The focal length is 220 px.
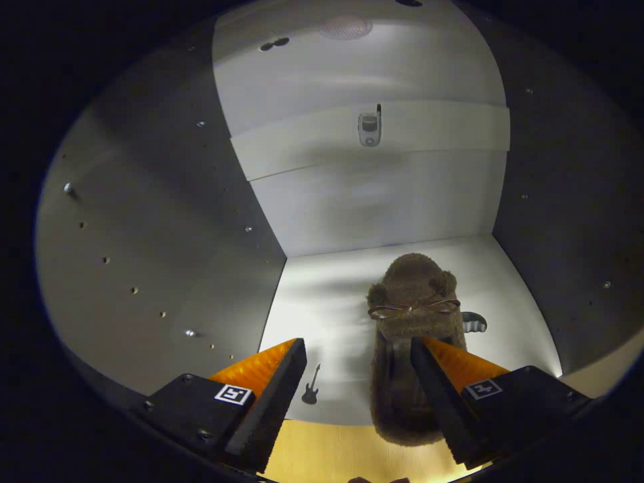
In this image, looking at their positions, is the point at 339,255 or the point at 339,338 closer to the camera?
the point at 339,338

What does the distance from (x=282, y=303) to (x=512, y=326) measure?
0.913 feet

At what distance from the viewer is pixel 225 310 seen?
19.6 centimetres

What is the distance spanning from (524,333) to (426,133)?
273 mm

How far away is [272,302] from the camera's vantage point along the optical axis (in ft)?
0.938

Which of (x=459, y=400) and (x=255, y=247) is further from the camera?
(x=255, y=247)

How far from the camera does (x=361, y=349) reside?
19.2 cm

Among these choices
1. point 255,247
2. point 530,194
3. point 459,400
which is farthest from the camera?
point 255,247

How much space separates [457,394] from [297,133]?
28.2cm

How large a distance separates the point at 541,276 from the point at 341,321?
9.55 inches

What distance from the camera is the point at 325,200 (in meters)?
0.279

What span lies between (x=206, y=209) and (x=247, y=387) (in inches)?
7.16

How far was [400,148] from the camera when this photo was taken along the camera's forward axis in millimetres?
217

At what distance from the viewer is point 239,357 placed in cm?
19.2

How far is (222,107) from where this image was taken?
20.2 centimetres

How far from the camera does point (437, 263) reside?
0.834 ft

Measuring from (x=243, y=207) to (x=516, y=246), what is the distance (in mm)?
356

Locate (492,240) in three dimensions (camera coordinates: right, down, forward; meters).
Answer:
(0.249, -0.005, 0.253)

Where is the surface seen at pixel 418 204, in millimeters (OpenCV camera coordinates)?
(124, -56, 262)

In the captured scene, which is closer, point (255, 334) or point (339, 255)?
point (255, 334)

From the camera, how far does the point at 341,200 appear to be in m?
0.275

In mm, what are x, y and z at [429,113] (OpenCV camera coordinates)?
(109, -164, 180)

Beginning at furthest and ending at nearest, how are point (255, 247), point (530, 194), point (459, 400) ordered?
point (255, 247) > point (530, 194) > point (459, 400)
